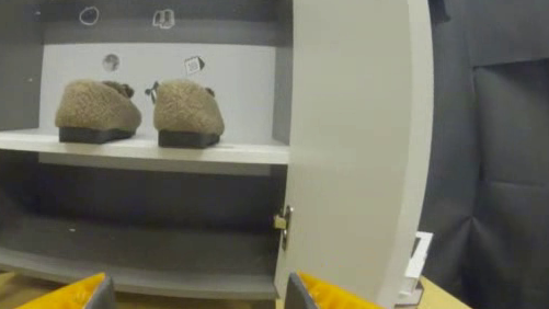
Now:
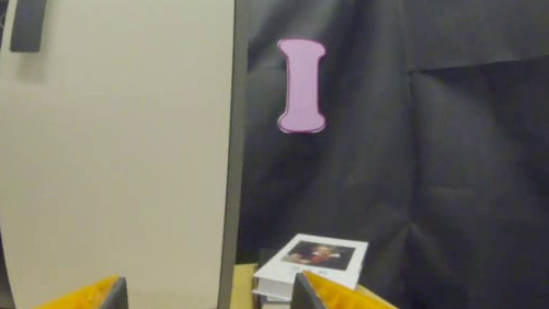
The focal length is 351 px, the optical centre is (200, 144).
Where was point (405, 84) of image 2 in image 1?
[470, 80]
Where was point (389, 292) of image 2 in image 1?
[446, 286]
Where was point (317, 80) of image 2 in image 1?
hidden
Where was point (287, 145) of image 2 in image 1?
hidden
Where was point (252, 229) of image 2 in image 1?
hidden
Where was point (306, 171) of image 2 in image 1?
hidden
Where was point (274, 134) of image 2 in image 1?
hidden
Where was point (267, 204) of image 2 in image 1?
hidden
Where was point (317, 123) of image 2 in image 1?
hidden
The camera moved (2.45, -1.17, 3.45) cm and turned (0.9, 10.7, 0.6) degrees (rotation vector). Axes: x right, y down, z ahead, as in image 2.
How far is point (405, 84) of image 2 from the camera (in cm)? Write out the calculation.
Match in image 1: (470, 80)
Lens distortion: too large to triangulate
Estimated depth ≈ 99.1 cm
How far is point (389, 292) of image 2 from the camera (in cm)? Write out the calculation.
Match in image 1: (446, 286)
Lens distortion: too large to triangulate
Estimated depth ≈ 104.8 cm
